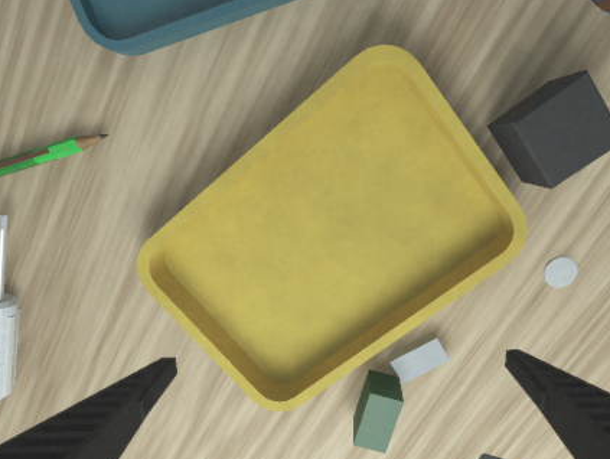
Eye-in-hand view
The surface at (x=162, y=212) — depth?
Answer:
26.5 centimetres.
The pencil near (x=19, y=162) — depth?
Answer:
26.0 centimetres.
The cube near (x=557, y=130) — depth?
Answer:
18.7 centimetres.
The surface at (x=244, y=68) — depth?
Answer:
24.0 centimetres.
The coin near (x=560, y=272) — depth?
Answer:
23.8 centimetres.
